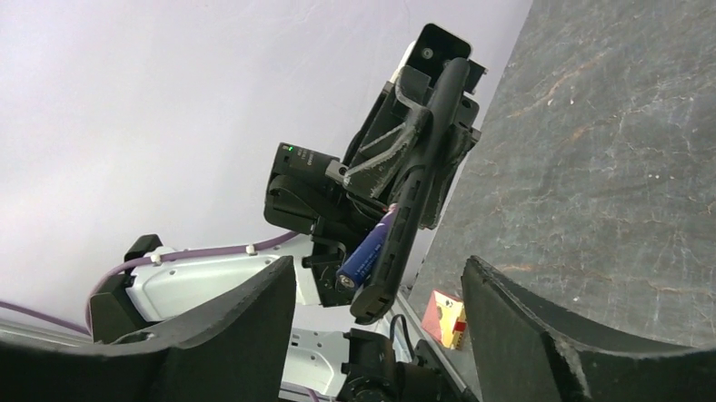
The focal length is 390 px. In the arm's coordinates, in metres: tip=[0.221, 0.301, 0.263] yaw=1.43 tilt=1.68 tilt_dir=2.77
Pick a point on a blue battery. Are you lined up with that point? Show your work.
Blue battery: pixel (354, 271)
Going straight down, the gripper lands at: (379, 263)
Gap right in the picture ≈ -0.004 m
Gap up in the picture ≈ -0.005 m
Picture right, in the arm's axes = (cos(yaw), sin(yaw)) = (cos(1.43), sin(1.43)) = (0.140, 0.990)
Picture up, in the arm's axes = (-sin(yaw), cos(yaw)) = (-0.990, 0.140)
Move = gap right × picture right + gap up × picture up = -0.004 × (0.140, 0.990) + (-0.005) × (-0.990, 0.140) = (0.004, -0.005) m
Goal = tip + move = (0.221, 0.301) + (0.004, -0.005) = (0.225, 0.296) m
Distance to move = √(0.004² + (-0.005)²) = 0.006 m
Lined up (within 0.02 m)? 0.006 < 0.02, so yes
